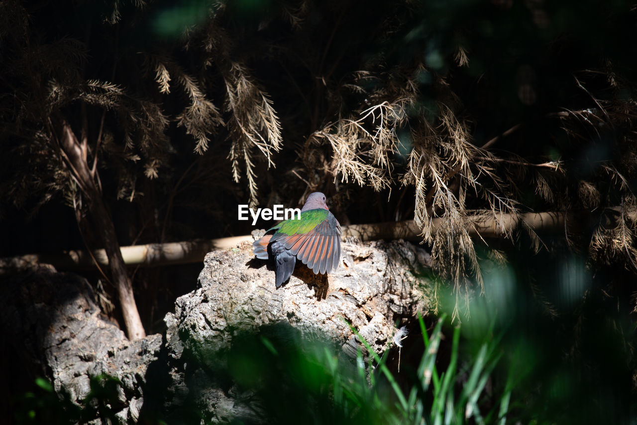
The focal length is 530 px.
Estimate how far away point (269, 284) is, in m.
1.236
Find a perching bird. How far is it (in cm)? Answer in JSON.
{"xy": [303, 240], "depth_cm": 120.2}
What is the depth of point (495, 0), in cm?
94.9
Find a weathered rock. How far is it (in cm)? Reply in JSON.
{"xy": [300, 299], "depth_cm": 121.8}
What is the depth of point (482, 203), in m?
1.384
